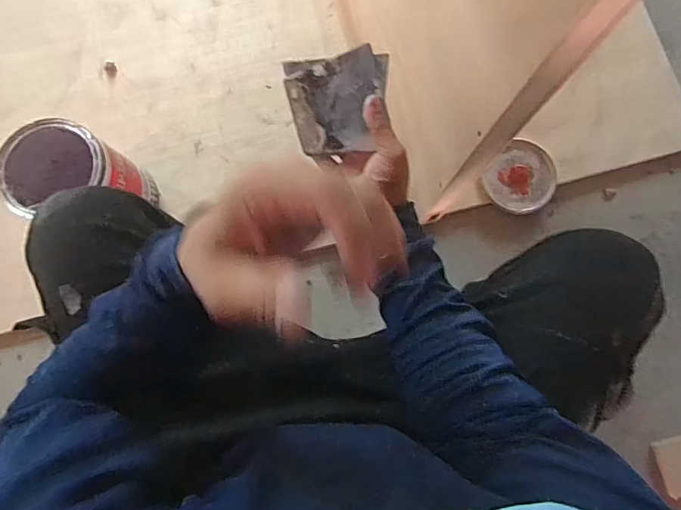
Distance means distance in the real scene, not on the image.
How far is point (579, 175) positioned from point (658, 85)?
0.276 m

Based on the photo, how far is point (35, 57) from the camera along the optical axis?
993mm

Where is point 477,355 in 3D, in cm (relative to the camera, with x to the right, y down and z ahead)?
(12.9, 9.4, 43.8)

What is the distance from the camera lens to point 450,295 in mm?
466

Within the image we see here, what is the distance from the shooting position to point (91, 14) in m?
0.995

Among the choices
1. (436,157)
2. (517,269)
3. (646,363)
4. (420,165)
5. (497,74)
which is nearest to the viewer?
(497,74)

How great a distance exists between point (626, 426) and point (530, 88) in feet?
2.306

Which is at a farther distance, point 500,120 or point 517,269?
point 517,269

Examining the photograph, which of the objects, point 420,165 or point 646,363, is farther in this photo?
point 646,363

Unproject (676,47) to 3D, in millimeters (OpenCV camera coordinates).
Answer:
(719, -443, 934)

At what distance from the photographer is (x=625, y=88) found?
3.137 feet

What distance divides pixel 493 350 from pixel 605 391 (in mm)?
133

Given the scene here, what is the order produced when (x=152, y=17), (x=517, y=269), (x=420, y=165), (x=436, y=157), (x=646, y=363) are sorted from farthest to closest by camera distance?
1. (x=152, y=17)
2. (x=646, y=363)
3. (x=420, y=165)
4. (x=436, y=157)
5. (x=517, y=269)

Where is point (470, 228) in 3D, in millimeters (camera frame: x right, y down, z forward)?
(260, -54, 916)

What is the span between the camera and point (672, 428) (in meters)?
0.811

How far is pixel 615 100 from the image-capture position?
965mm

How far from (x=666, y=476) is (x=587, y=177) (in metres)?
0.550

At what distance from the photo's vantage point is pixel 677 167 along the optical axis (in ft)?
2.857

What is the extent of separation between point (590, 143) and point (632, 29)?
0.263 metres

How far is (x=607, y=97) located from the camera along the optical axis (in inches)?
38.27

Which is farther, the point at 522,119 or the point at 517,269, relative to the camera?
the point at 517,269

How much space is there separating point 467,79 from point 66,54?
2.904 ft

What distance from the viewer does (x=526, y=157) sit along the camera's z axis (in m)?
0.891
